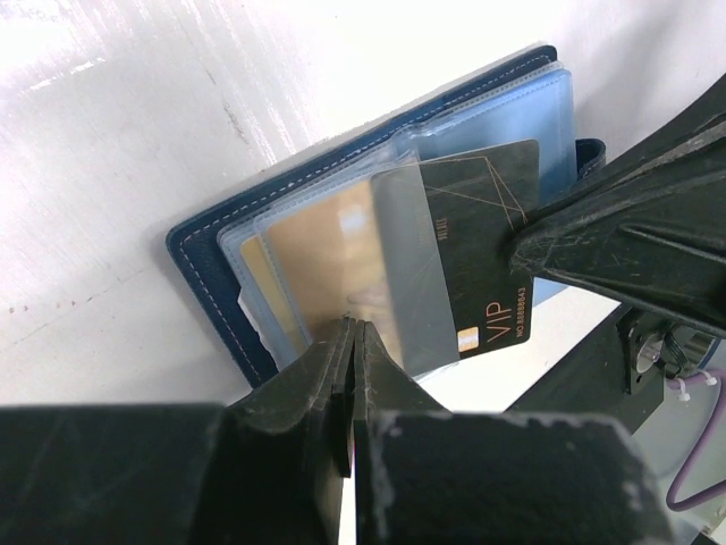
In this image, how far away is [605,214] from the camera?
141 millimetres

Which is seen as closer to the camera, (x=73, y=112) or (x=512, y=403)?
(x=73, y=112)

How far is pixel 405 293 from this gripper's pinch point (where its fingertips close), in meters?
0.023

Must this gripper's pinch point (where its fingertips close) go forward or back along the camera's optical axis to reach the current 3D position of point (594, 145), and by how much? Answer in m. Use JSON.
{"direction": "forward", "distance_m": 0.037}

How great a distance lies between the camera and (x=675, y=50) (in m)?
0.213

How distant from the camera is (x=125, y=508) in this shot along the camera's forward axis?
0.029m

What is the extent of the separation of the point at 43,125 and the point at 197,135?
34mm

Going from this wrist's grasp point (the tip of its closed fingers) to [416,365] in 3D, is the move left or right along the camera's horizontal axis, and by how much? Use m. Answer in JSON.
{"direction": "right", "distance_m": 0.024}

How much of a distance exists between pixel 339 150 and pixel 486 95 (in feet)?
0.194

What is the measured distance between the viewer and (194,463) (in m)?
0.031

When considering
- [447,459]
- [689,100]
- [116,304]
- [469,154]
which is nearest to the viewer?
[447,459]

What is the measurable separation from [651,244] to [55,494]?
0.164 meters

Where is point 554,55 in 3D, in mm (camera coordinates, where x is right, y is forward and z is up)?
(73, 173, 87)

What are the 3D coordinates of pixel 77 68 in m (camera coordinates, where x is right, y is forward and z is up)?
(-0.067, 0.101, 0.048)

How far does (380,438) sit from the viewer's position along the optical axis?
32 mm

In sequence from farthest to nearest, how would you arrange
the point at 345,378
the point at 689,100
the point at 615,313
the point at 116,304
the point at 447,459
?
the point at 615,313
the point at 689,100
the point at 116,304
the point at 345,378
the point at 447,459

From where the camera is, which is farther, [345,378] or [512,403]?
[512,403]

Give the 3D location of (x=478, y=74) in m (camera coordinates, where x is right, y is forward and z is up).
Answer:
(0.040, 0.159, 0.073)

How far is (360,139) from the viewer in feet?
0.464

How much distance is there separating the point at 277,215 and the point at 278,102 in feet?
0.106

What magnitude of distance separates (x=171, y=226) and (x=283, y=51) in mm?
57

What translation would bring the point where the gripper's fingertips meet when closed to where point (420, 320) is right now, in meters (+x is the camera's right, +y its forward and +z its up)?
(0.024, 0.019, 0.000)

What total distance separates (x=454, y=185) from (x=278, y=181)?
0.058 m

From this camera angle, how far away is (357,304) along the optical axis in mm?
152

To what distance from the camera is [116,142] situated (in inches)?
4.30

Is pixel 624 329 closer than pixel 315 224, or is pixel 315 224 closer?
pixel 315 224

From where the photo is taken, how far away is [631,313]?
0.913 ft
